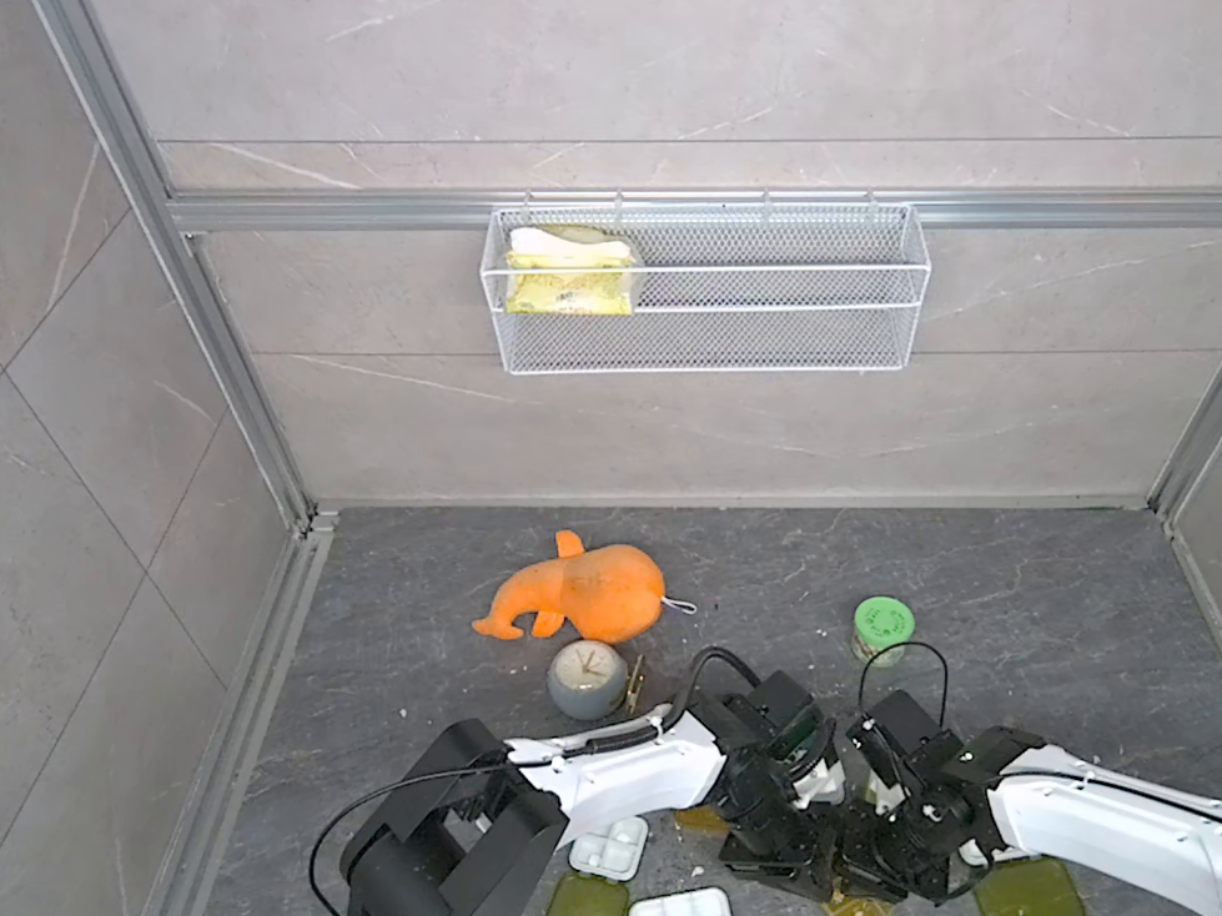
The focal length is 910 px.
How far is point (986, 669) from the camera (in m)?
1.068
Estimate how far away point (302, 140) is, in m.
0.893
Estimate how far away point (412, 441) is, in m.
1.185
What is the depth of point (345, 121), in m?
0.876
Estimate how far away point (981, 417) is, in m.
1.157
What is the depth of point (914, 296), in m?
0.891
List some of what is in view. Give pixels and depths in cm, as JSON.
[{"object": "orange whale toy", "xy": [615, 592], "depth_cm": 103.0}]
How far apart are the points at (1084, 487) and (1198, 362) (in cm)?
22.0
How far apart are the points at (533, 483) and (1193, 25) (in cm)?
87.6
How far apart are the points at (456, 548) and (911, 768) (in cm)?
70.2
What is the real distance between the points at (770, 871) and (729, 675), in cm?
17.7
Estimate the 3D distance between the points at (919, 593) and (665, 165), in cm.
57.8
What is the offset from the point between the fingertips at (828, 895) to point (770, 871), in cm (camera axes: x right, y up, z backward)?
-5.8, 3.9, 5.3
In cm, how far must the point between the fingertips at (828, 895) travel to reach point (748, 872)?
9.4
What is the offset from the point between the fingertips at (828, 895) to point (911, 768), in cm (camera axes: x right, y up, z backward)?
4.3, 14.7, 14.0
